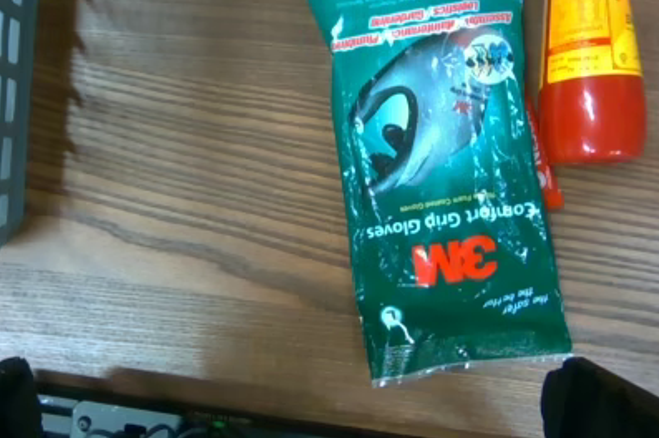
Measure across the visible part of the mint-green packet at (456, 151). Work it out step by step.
Physical size ≈ 12.3 cm
Opposite edges: (343, 170), (530, 140)
Apparent size = √((530 - 343)² + (170 - 140)²) = 189 px
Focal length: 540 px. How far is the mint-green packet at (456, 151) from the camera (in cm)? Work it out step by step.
Distance = focal length · physical size / apparent size = 540 · 12.3 / 189 = 35.1 cm
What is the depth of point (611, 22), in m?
0.321
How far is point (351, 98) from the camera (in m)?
0.353
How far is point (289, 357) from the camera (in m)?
0.391
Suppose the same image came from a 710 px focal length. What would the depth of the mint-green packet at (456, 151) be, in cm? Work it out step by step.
Distance = focal length · physical size / apparent size = 710 · 12.3 / 189 = 46.2 cm
